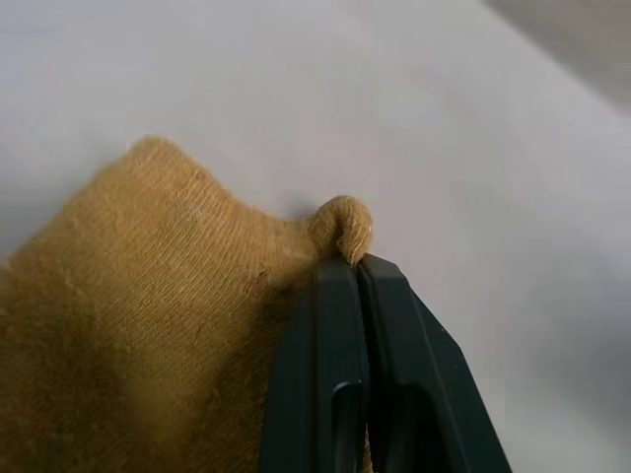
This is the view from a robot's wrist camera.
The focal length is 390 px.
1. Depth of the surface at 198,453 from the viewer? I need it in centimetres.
7.7
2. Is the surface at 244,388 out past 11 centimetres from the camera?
Nope
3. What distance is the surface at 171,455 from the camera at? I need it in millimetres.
76
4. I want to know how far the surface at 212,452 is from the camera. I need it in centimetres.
7.7
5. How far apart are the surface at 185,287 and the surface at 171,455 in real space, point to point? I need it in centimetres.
3.5
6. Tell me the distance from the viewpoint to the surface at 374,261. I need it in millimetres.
88
